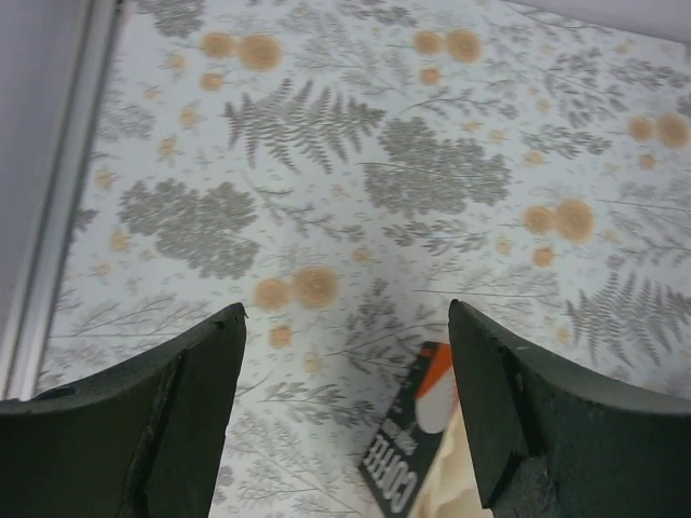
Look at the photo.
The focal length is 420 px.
Input: What is the distance between the camera and the packet near (417, 430)?
Output: 31.3 cm
Input: For the spot at (24, 160) and the spot at (472, 93), whose distance to the camera is larger?
Output: The spot at (472, 93)
Input: How much extra depth does the spot at (641, 364) have over the spot at (34, 251)?
Output: 6.6 cm
Input: Find the distance between the spot at (396, 289) and the packet near (417, 430).
Output: 13.3 cm
Input: Estimate how far from the lens the spot at (396, 289) is.
Output: 40.3 cm
Input: Let me know the depth of the spot at (191, 222).
Output: 38.4 cm
